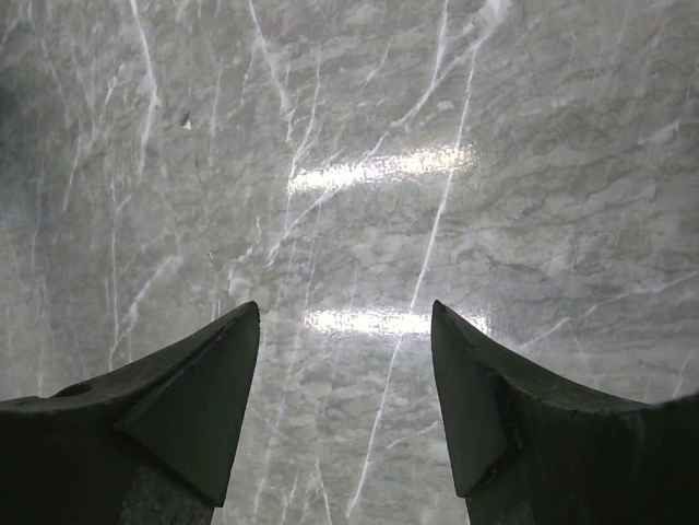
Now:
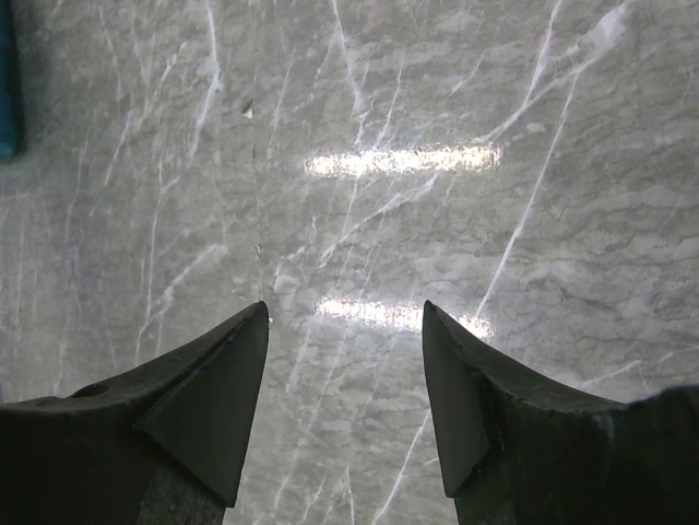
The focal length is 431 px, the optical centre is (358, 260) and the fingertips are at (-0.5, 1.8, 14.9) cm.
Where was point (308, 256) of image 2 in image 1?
[256, 256]
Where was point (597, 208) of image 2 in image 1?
[510, 175]
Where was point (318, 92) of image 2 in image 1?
[247, 96]
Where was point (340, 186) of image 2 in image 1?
[277, 184]
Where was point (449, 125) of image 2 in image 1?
[368, 113]
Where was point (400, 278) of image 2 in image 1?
[342, 266]
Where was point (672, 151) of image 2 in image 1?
[567, 112]
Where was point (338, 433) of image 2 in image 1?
[304, 428]
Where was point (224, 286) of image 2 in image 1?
[183, 295]
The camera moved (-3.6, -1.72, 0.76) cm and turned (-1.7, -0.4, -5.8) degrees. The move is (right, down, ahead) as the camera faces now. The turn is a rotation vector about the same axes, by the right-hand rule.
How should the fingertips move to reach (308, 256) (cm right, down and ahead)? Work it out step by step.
In image 1: (256, 256)
Lens distortion: small
With the camera's turn undone = (256, 256) rotated by (1.7, 0.4, 5.8) degrees = (261, 233)
Shift in x = 261 - 308 = -47 px
Pixels from centre = 261 - 358 = -97 px
Depth = (focal length * move right - pixels from centre * move ahead) / shift = (431 * (-3.6) - (-97) * 0.76) / (-47) = (-1551.6 - (-73.72)) / (-47) = -1477.88 / (-47) = 31.4 cm
Right of the camera = (x - centre x) * depth / focal length = (308 - 358) * 31.4 / 431 = -3.6 cm
Down from the camera = (y - centre y) * depth / focal length = (256 - 260) * 31.4 / 431 = -0.3 cm
From the fingertips = (right, down, depth) - fingertips = (-3.6, -0.3, 31.4) - (-0.5, 1.8, 14.9) = (-3.1, -2.1, 16.5) cm
Between the fingers? no
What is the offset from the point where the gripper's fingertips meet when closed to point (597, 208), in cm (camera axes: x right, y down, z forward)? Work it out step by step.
In image 1: (510, 175)
Lens distortion: small
With the camera's turn undone = (510, 175) rotated by (1.7, 0.4, 5.8) degrees = (523, 178)
Shift in x = 523 - 597 = -74 px
Pixels from centre = 523 - 358 = 165 px
Depth = (focal length * move right - pixels from centre * move ahead) / shift = (431 * (-3.6) - 165 * 0.76) / (-74) = (-1551.6 - 125.4) / (-74) = -1677 / (-74) = 22.7 cm
Right of the camera ≈ 12.8 cm
Down from the camera ≈ -2.8 cm
From the fingertips = (right, down, depth) - fingertips = (12.8, -2.8, 22.7) - (-0.5, 1.8, 14.9) = (13.3, -4.6, 7.8) cm
Between the fingers? no
